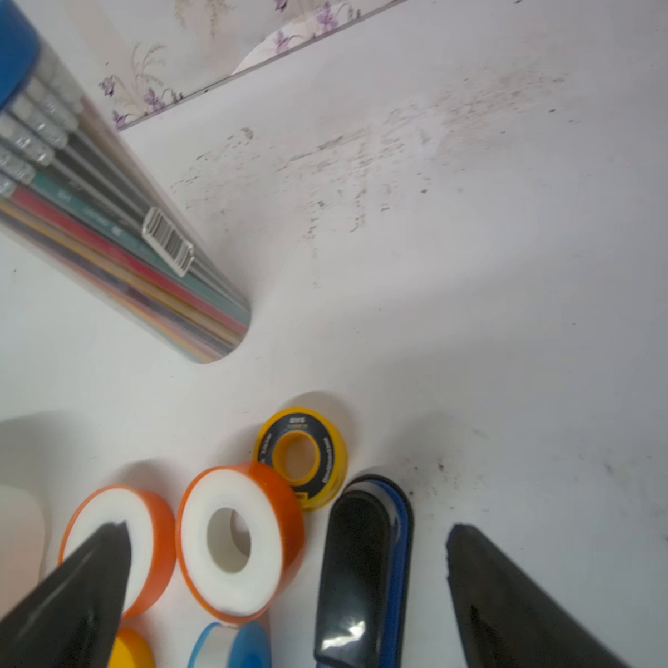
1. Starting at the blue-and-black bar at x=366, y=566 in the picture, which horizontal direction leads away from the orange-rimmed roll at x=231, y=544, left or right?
right
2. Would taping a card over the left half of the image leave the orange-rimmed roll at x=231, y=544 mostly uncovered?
no
